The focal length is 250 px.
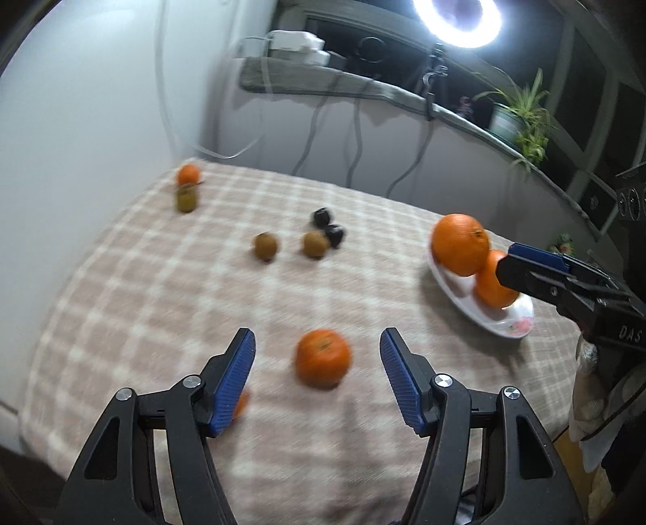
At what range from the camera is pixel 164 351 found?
0.149 meters

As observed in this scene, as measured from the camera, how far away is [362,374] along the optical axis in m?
0.177

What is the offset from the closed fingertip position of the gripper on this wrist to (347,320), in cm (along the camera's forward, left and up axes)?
(8.1, -2.5, -1.0)

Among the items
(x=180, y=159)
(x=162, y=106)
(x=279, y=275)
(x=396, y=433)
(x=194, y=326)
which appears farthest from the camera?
(x=180, y=159)

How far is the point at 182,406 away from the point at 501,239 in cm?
61.0

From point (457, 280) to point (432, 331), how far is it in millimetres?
104

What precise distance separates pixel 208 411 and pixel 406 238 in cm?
32.8

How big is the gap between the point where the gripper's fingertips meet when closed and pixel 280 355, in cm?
6.0

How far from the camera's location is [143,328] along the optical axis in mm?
156

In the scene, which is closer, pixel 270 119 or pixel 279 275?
pixel 279 275

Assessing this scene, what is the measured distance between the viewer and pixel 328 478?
0.377ft

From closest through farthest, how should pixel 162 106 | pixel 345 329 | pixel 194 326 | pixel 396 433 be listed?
pixel 396 433 < pixel 194 326 < pixel 345 329 < pixel 162 106

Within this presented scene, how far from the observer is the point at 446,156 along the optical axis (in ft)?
1.681

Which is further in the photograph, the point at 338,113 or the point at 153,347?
the point at 338,113

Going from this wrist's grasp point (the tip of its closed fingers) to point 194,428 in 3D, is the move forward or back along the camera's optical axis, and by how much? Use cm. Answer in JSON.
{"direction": "back", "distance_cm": 7.7}

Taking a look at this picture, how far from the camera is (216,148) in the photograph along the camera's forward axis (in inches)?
20.47

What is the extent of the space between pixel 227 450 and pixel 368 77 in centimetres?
62.7

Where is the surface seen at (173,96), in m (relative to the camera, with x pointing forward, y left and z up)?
(0.271, 0.228, 0.272)

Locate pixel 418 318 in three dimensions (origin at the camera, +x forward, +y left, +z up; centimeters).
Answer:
(23.2, -10.0, -4.9)

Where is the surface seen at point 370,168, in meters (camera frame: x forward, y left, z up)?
(0.557, -0.125, 0.242)

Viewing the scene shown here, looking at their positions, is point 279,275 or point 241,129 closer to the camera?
point 279,275

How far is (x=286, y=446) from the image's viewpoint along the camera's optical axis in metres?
0.127

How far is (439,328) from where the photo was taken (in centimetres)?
22.6

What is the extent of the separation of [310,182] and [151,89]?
29.3cm

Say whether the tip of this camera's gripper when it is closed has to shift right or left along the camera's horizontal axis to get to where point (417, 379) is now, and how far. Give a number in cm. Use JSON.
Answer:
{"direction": "right", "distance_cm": 3.4}

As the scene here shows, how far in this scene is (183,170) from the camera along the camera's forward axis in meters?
0.284

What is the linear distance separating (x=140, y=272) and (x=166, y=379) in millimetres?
109
